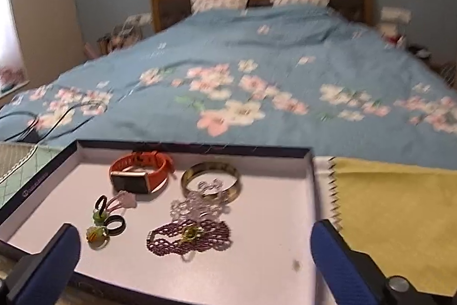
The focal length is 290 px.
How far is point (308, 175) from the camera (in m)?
0.28
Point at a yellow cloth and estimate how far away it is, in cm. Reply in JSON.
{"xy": [402, 218], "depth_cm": 21.0}
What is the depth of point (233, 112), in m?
0.59
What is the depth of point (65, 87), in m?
1.11
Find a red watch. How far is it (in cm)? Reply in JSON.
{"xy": [157, 172], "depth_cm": 29.8}
